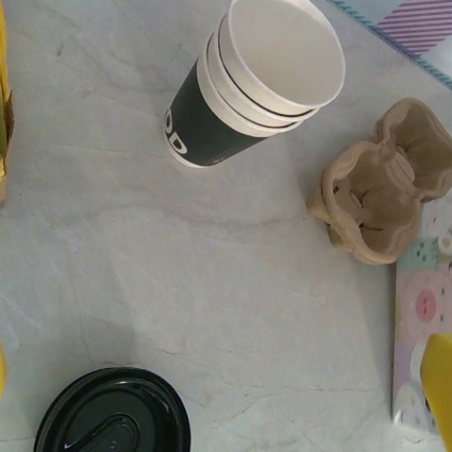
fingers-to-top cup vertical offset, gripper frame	Up by 4.1 cm.
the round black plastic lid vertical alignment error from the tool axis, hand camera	Down by 16.4 cm.
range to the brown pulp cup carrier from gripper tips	37.5 cm.
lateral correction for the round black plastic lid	Left.
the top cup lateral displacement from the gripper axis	Right by 4.7 cm.
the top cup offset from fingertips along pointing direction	22.2 cm.
